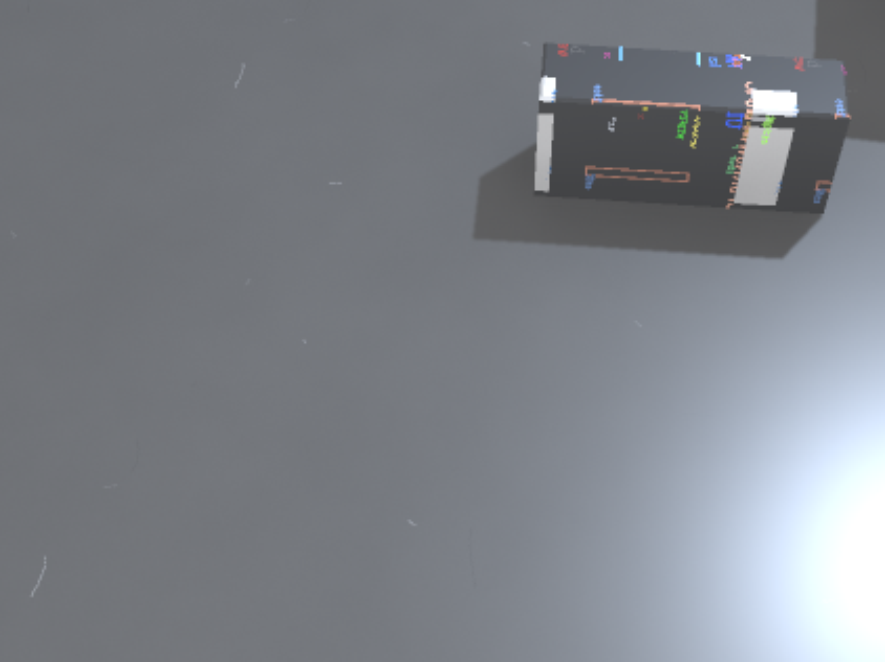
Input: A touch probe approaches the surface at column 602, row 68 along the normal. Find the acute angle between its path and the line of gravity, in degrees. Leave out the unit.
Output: 0
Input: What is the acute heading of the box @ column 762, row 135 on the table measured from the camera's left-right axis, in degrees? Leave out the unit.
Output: 5
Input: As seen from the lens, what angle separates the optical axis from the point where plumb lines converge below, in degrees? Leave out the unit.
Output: 38
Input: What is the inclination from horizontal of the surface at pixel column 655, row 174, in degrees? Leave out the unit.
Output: 90
